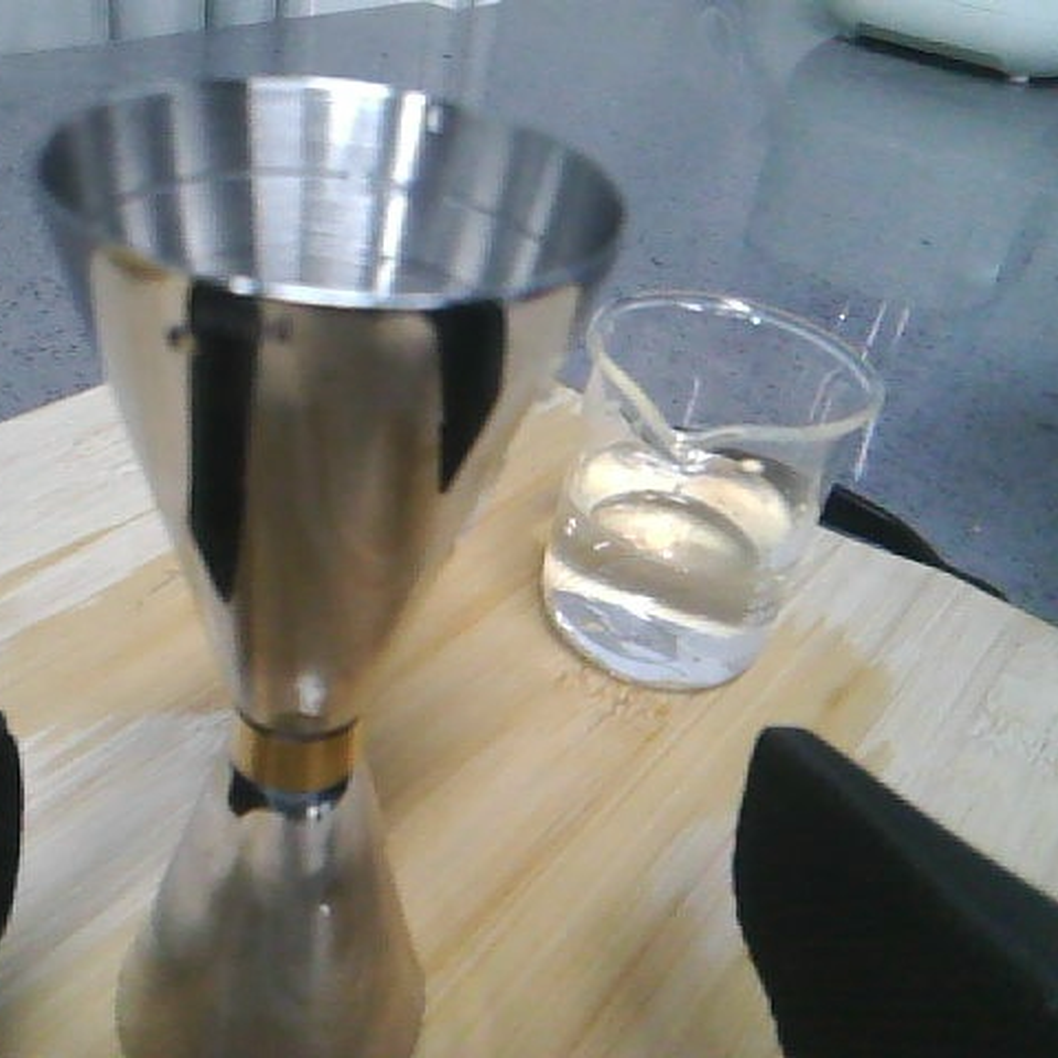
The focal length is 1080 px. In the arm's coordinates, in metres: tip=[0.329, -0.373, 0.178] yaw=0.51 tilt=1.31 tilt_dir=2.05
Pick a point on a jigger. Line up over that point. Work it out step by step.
Jigger: at (386, 347)
Where the gripper would land: (388, 793)
Offset right in the image ~ -0.009 m
Offset up in the image ~ -0.011 m (measured in the arm's xy plane; from this camera angle, the point appears above the landing spot)
Image right, in the arm's axes = (cos(yaw), sin(yaw)) = (cos(0.51), sin(0.51)) = (0.873, 0.488)
Image up, in the arm's axes = (-sin(yaw), cos(yaw)) = (-0.488, 0.873)
Move = offset right * image right + offset up * image up = -0.009 * (0.873, 0.488) + (-0.011) * (-0.488, 0.873) = (-0.002, -0.014) m
Target = tip + move = (0.329, -0.373) + (-0.002, -0.014) = (0.327, -0.387) m
Distance to move = sqrt((-0.002)**2 + (-0.014)**2) = 0.014 m
Lined up before the move (within 0.02 m)? 0.014 < 0.02, so yes
